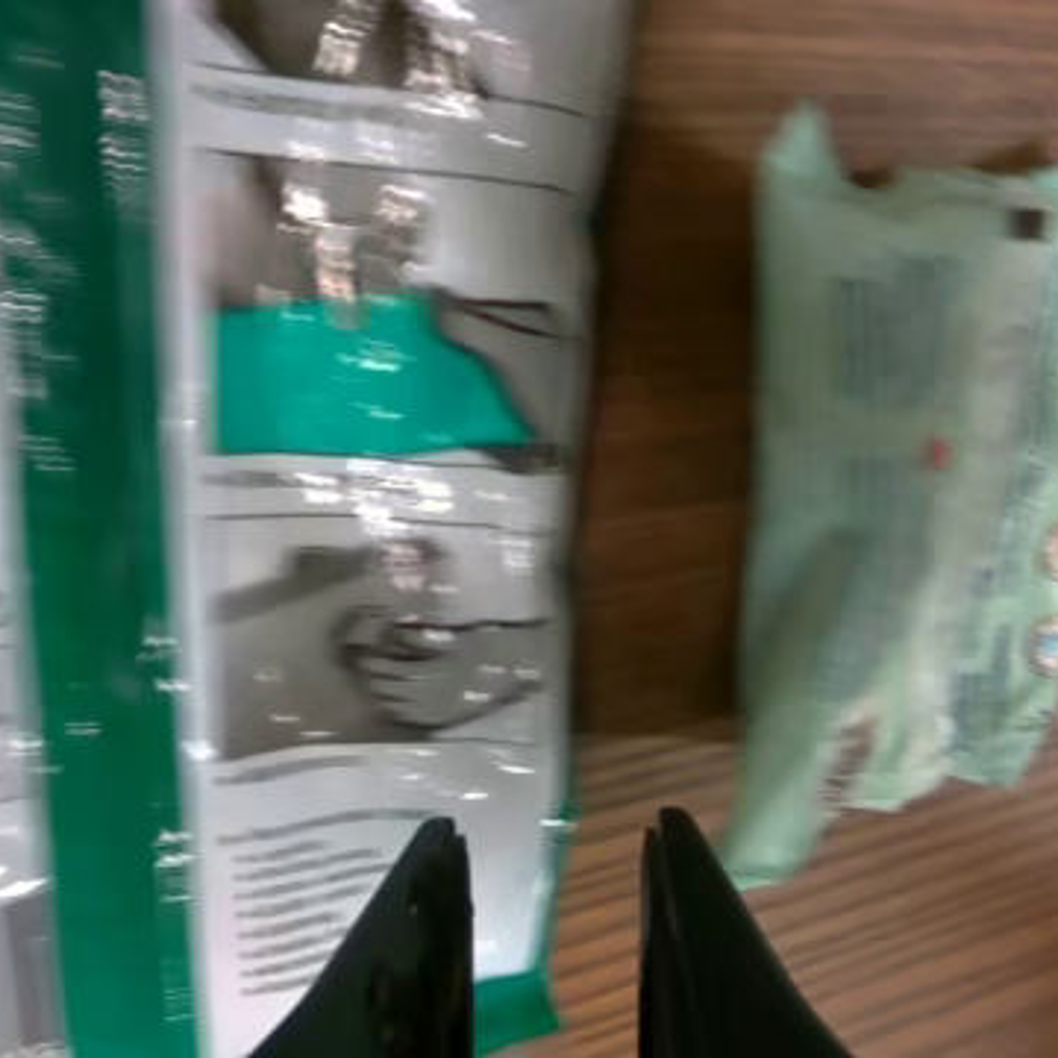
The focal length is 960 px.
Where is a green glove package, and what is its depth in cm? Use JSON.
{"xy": [941, 277], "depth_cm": 14.1}
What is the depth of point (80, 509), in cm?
12.1
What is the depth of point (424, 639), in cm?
14.3
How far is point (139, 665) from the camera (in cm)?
13.1
